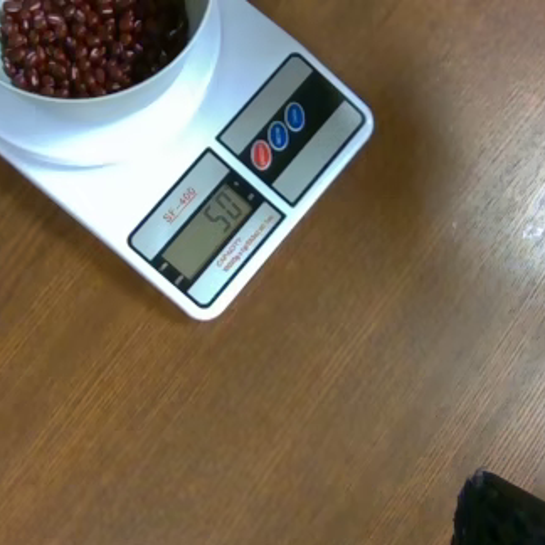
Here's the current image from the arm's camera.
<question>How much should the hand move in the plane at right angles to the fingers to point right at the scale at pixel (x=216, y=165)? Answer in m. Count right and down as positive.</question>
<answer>0.00, -0.01</answer>
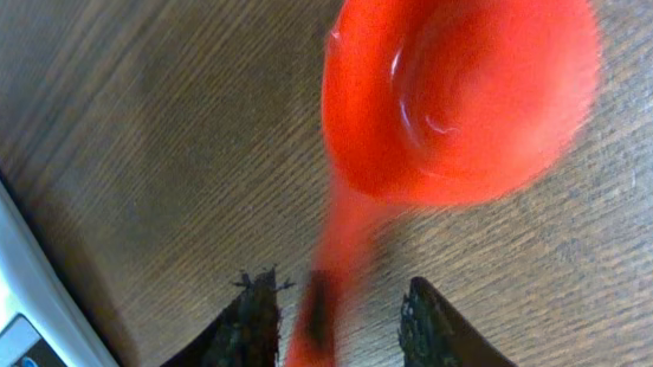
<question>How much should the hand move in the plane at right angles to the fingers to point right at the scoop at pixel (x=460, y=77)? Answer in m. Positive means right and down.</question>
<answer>0.03, -0.05</answer>
